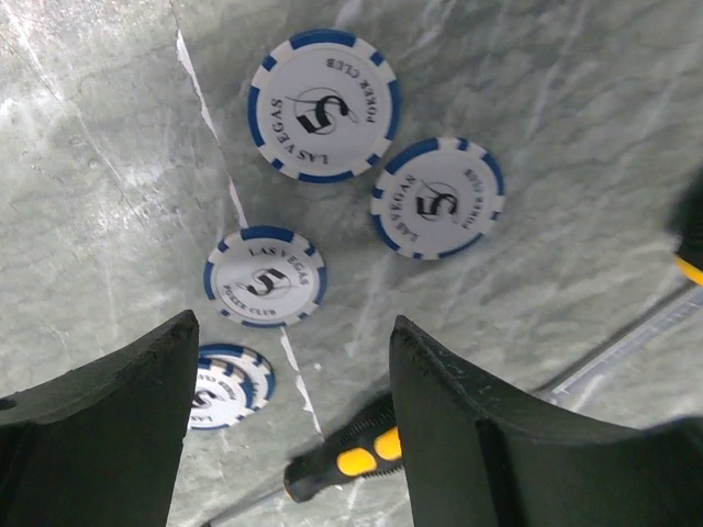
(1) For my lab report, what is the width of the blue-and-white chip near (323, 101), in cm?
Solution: 4.0 cm.
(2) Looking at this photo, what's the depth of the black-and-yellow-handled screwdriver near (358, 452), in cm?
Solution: 18.5 cm.
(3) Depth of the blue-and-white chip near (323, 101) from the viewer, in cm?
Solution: 12.3 cm.
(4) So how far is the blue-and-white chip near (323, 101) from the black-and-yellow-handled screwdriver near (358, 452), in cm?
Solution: 13.2 cm.
